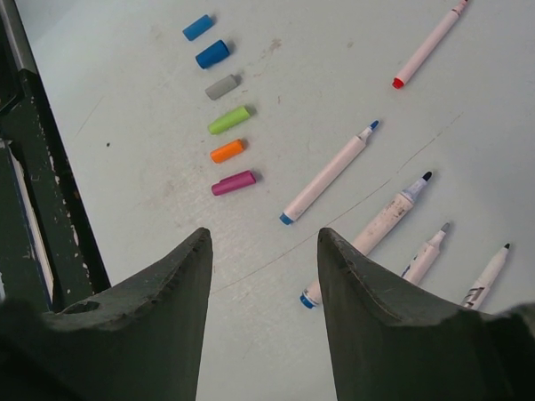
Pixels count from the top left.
Q: how far till the fingertips are even with the magenta cap @ (239,180)
Use inches. Just the number.
A: 5.6
Q: In 3D, how far are the fingertips from the dark blue pen cap @ (216,52) in inches? Just the number.
A: 10.7
Q: For alignment with the magenta cap @ (239,180), what lateral step should the arm take in inches? Just the number. Positive means right.
A: -0.9
